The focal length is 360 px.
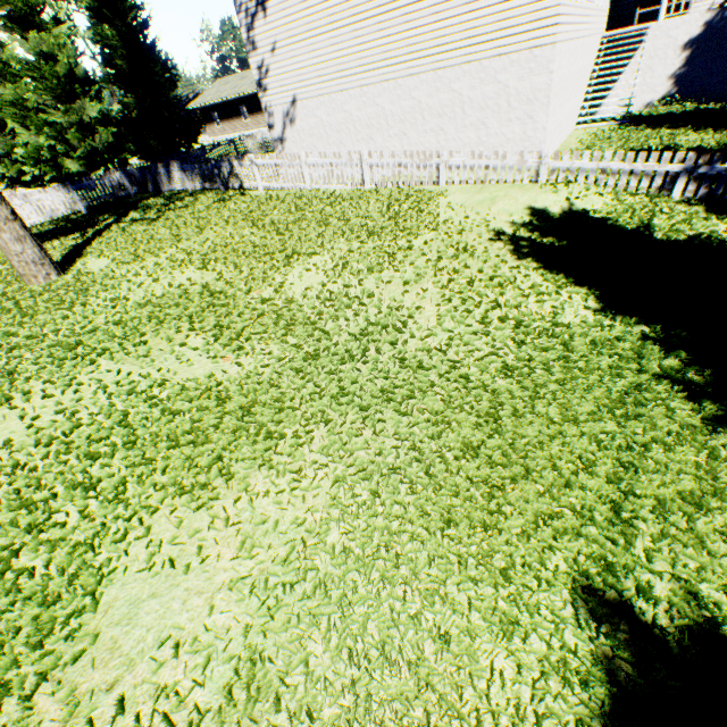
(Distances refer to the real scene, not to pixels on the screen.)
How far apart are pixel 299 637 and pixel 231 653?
46 centimetres

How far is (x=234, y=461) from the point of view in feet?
12.1

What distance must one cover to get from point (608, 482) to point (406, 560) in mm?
1874

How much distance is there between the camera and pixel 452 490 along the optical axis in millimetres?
3195

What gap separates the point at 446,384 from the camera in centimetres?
415

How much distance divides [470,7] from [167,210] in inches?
482

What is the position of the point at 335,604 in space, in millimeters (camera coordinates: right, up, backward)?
(-202, -1751, -2637)

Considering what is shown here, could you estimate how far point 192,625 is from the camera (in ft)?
8.63

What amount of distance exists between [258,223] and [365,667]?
34.8ft

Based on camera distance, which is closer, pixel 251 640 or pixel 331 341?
pixel 251 640

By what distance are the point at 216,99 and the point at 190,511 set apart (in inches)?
2024

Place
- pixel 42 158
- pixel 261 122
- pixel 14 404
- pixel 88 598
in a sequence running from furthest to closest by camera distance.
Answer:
pixel 261 122
pixel 42 158
pixel 14 404
pixel 88 598

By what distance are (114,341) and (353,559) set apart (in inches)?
210

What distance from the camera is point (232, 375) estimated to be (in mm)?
4691

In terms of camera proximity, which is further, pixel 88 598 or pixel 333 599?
pixel 88 598

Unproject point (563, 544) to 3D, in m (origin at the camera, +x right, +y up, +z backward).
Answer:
(1.53, -1.39, -2.78)

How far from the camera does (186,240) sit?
10.3 meters

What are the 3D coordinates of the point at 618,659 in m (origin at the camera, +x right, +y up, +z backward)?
(1.62, -1.88, -2.31)

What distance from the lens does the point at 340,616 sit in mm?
2512

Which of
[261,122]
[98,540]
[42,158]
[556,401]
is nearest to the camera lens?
[98,540]

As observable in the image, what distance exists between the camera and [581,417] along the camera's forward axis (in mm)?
3695

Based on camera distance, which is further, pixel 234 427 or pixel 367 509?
pixel 234 427

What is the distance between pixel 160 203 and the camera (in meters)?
16.0
